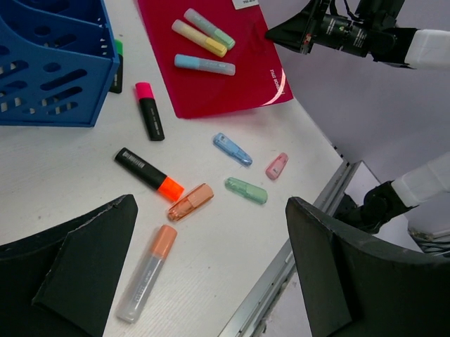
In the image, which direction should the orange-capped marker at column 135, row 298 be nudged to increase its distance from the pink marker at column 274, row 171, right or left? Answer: left
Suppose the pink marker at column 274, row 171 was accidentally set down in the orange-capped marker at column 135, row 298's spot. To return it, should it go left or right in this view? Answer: right
